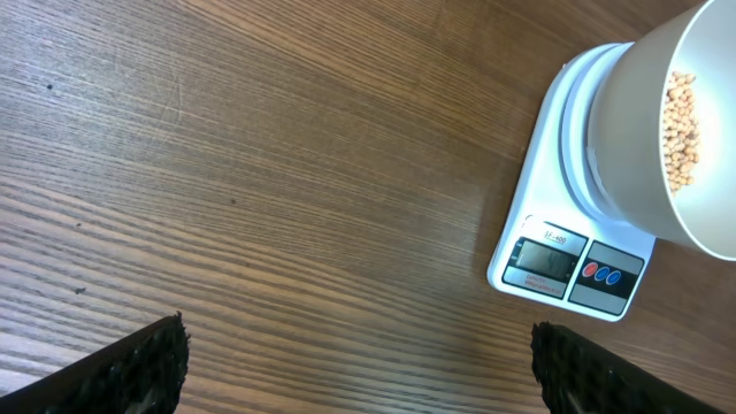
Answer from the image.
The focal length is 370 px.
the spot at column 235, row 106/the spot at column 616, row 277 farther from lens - The spot at column 616, row 277
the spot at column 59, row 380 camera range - 6.2 cm
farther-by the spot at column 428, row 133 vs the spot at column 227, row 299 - 3.8 cm
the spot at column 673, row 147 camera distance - 29.0 cm
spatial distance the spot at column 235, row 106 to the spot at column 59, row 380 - 18.9 cm
